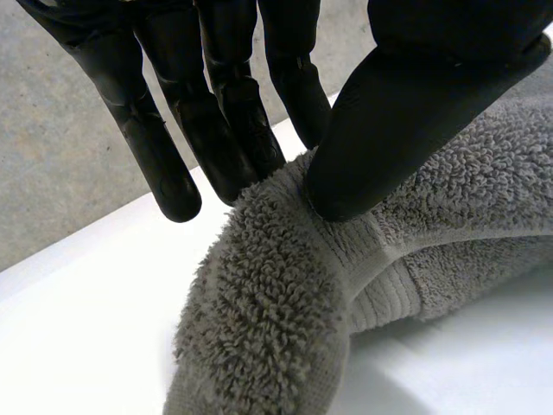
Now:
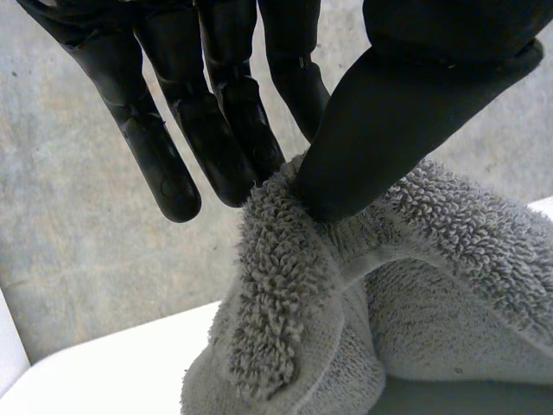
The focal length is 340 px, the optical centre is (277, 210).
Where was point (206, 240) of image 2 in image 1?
[94, 141]
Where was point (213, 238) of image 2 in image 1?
[103, 137]
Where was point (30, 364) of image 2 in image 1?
out of view
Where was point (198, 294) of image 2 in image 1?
[103, 201]
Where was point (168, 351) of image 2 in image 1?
[84, 253]
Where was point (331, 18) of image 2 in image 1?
out of view
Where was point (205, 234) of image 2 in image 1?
[91, 134]
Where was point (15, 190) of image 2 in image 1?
out of view
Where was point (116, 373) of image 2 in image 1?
[30, 287]
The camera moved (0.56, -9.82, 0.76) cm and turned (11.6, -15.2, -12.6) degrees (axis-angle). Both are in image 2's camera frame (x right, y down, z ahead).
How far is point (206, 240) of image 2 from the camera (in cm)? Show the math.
Same point in image 1: (94, 141)
Lens distortion: small
With the camera's turn undone = (94, 141) rotated by (-11.6, 15.2, 12.6) degrees = (210, 189)
Disparity in y = 189 − 240 = -51 px
Pixels from centre = 189 − 210 = -21 px
Depth = (focal length × move down − pixels from centre × move ahead) ÷ disparity = (340 × (-9.82) − (-21) × 0.76) ÷ (-51) = (-3338.8 − (-15.96)) ÷ (-51) = -3322.84 ÷ (-51) = 65.2 cm
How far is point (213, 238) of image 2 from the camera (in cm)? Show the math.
Same point in image 1: (103, 137)
Lens distortion: small
With the camera's turn undone = (103, 137) rotated by (-11.6, 15.2, 12.6) degrees = (218, 187)
Disparity in y = 187 − 238 = -51 px
Pixels from centre = 187 − 210 = -23 px
Depth = (focal length × move down − pixels from centre × move ahead) ÷ disparity = (340 × (-9.82) − (-23) × 0.76) ÷ (-51) = (-3338.8 − (-17.48)) ÷ (-51) = -3321.32 ÷ (-51) = 65.1 cm
